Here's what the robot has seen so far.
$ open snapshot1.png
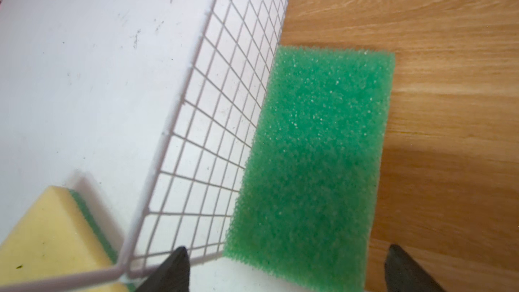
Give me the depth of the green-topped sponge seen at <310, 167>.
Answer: 4.8 inches.
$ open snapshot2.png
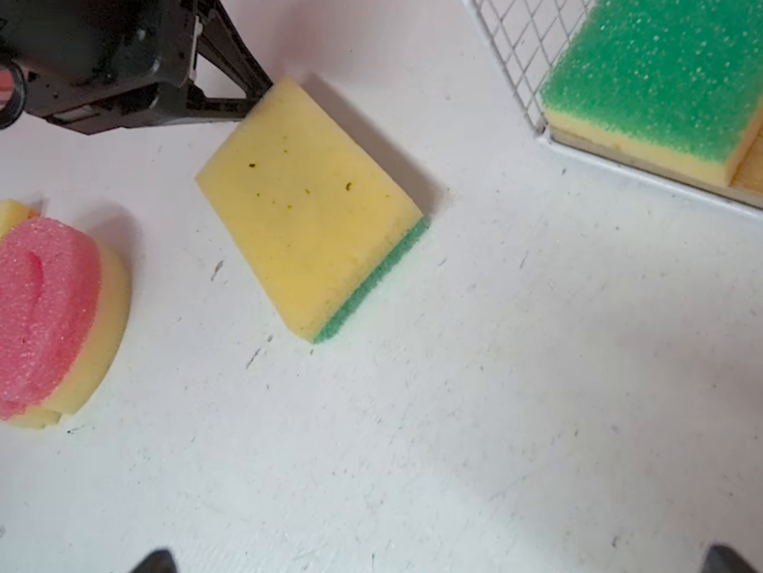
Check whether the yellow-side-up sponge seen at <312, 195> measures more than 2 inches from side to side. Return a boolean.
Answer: True
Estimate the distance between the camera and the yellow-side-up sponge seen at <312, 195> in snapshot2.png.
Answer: 10.6 inches.
